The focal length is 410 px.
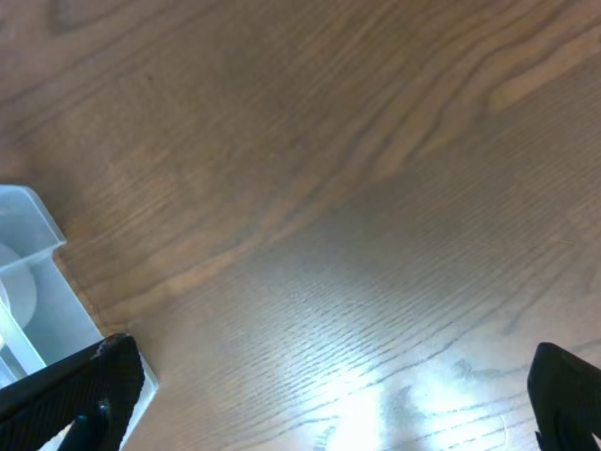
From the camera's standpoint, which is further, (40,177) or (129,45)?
(40,177)

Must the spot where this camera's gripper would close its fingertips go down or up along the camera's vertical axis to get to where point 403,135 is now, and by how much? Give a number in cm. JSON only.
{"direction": "up", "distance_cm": 11.0}

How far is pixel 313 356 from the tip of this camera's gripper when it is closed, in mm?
299

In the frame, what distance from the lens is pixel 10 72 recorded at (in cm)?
37.4

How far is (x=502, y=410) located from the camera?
36.4cm

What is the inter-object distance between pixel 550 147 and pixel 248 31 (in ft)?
0.88

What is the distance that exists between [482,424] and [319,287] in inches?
7.94

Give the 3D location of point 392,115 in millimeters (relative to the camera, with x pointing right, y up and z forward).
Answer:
(77, 92, 334)

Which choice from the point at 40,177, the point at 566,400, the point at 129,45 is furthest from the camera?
the point at 40,177

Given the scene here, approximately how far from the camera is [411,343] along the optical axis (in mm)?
366

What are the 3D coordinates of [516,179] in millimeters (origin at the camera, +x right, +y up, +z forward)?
(182, 39, 328)

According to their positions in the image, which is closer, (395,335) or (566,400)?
(566,400)

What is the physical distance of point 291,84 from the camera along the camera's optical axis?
13.44 inches

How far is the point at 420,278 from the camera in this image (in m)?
0.35

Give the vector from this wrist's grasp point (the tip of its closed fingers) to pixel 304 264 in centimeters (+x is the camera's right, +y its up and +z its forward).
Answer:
(-0.2, -0.1, 27.2)

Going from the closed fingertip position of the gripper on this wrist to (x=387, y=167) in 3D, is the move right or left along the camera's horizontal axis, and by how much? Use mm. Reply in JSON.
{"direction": "right", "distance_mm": 68}

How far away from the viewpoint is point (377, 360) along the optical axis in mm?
373

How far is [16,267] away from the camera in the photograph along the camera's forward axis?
37.8 cm

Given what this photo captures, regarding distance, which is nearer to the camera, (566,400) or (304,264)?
(566,400)

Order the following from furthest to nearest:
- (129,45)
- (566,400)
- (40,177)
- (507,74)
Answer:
1. (40,177)
2. (129,45)
3. (507,74)
4. (566,400)

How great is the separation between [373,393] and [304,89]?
0.929 ft

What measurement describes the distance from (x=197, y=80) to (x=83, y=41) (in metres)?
0.10

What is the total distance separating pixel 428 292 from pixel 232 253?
180 millimetres

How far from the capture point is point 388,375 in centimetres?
37.4

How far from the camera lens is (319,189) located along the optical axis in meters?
0.35

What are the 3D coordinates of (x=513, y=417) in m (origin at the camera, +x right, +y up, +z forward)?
(0.200, -0.180, 0.364)

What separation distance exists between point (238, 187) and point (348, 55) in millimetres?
145
